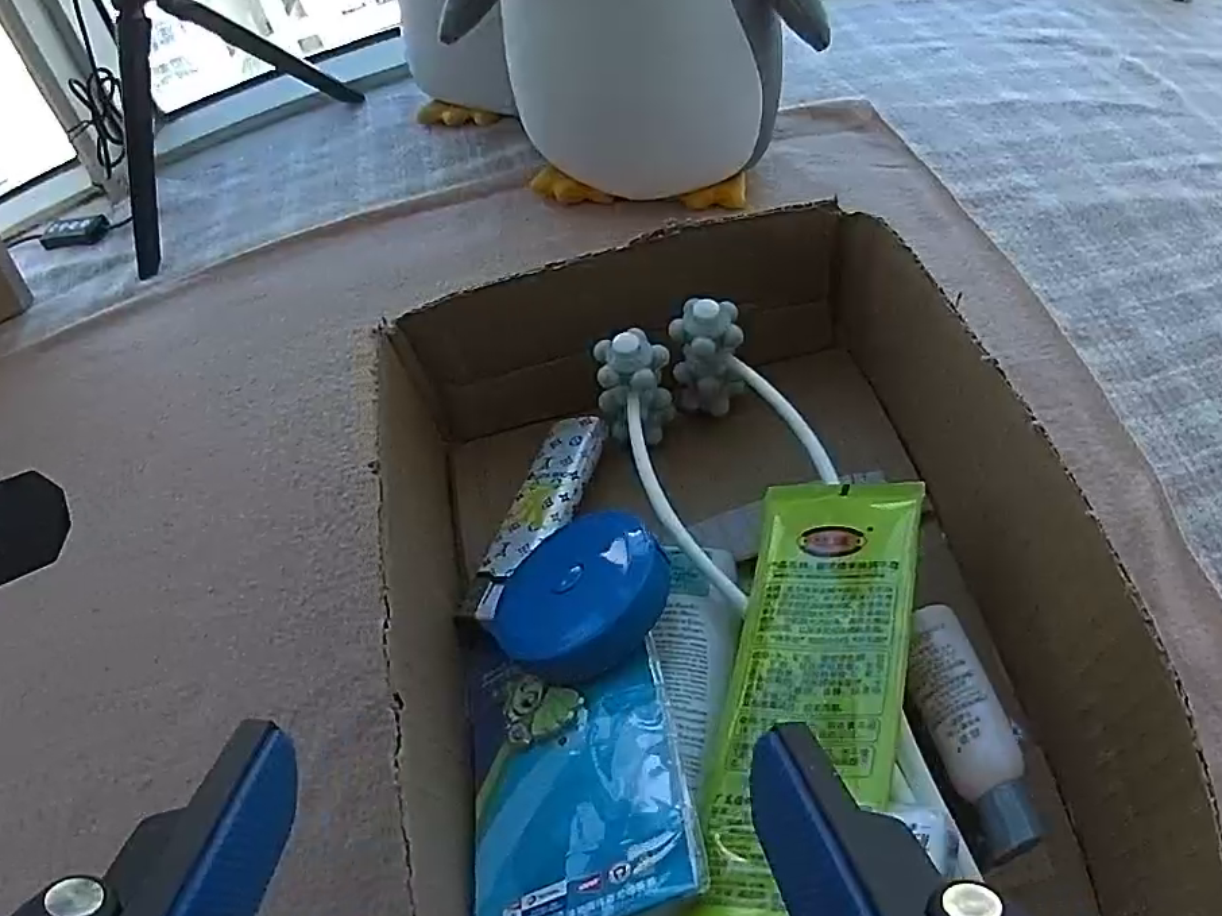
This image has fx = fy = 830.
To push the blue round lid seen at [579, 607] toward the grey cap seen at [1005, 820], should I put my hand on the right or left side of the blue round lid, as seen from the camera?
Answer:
left
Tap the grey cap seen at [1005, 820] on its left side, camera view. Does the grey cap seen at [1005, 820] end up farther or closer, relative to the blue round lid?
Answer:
farther
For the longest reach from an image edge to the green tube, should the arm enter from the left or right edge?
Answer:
left
